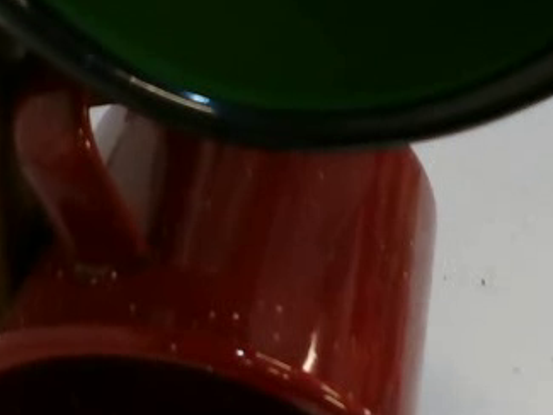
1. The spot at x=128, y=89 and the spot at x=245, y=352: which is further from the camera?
The spot at x=245, y=352 is further.
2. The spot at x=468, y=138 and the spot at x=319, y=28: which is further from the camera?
The spot at x=468, y=138 is further.
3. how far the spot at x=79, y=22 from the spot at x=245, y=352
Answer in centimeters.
6.8 centimetres or so.
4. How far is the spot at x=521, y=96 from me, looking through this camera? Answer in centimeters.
Looks like 11.5 centimetres.
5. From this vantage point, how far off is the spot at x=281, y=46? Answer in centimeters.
Roughly 12.4 centimetres from the viewpoint.
